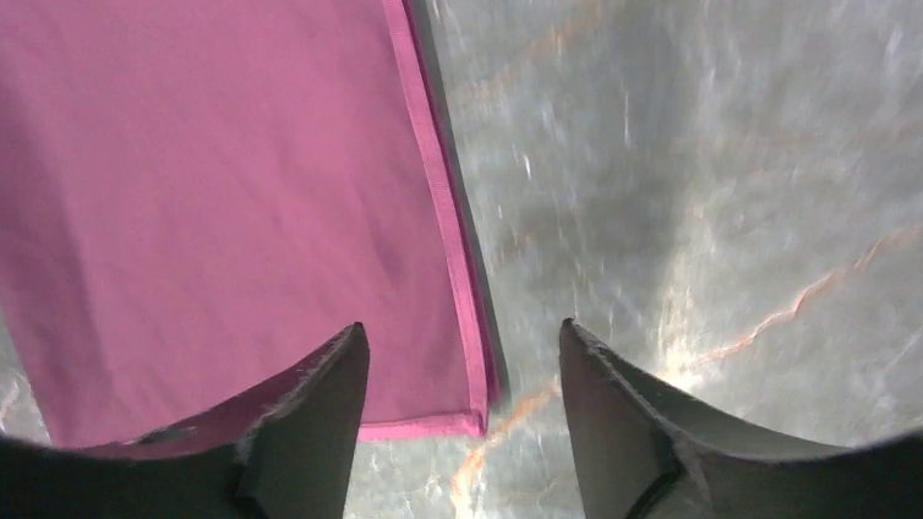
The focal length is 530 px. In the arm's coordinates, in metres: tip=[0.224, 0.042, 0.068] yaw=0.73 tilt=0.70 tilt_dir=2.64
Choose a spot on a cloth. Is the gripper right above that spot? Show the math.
Cloth: at (202, 191)
Where the gripper would land: (506, 283)
Gap right in the picture: about -0.136 m
Gap up in the picture: about 0.033 m
Picture right, in the arm's axes = (cos(yaw), sin(yaw)) = (cos(0.73), sin(0.73)) = (0.745, 0.667)
Picture up, in the arm's axes = (-sin(yaw), cos(yaw)) = (-0.667, 0.745)
Move = gap right * picture right + gap up * picture up = -0.136 * (0.745, 0.667) + 0.033 * (-0.667, 0.745) = (-0.123, -0.066) m
Target = tip + move = (0.224, 0.042) + (-0.123, -0.066) = (0.101, -0.024) m
Length of the move = sqrt((-0.123)^2 + (-0.066)^2) = 0.140 m
Lined up (within 0.02 m)? 0.140 >= 0.02, so no
